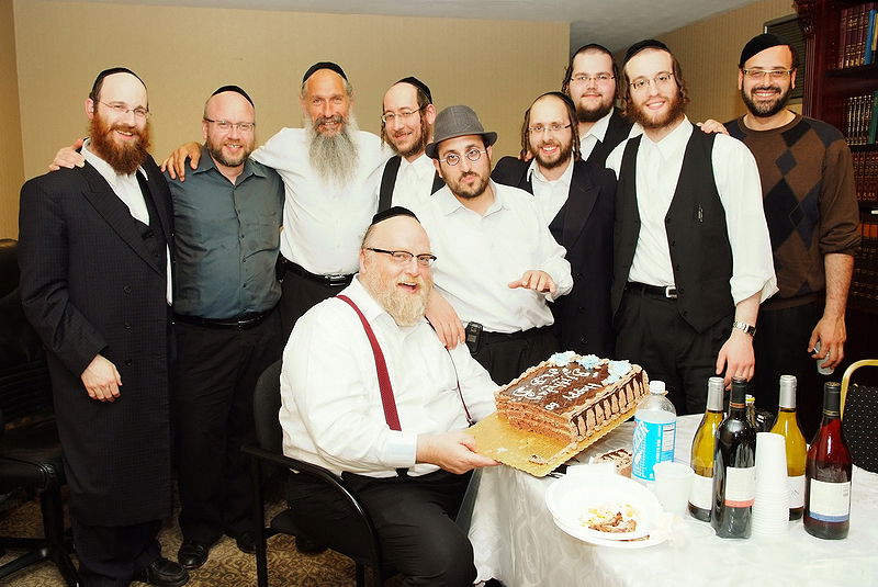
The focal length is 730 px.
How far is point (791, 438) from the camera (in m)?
1.481
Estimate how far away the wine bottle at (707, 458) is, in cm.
151.6
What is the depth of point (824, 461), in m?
1.394
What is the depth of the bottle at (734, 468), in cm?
143.8
